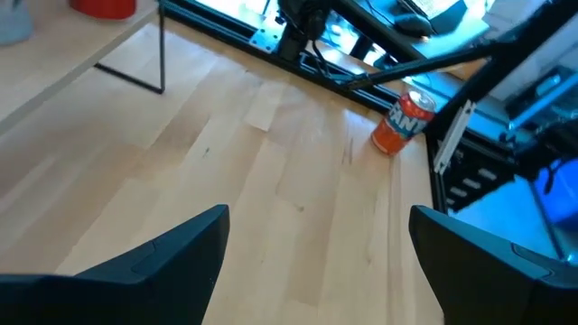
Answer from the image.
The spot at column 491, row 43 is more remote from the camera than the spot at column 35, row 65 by 9.7in.
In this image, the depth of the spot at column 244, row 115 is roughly 19.8in.
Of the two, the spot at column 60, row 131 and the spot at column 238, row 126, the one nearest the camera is the spot at column 60, row 131.
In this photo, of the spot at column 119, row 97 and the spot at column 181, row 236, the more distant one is the spot at column 119, row 97.
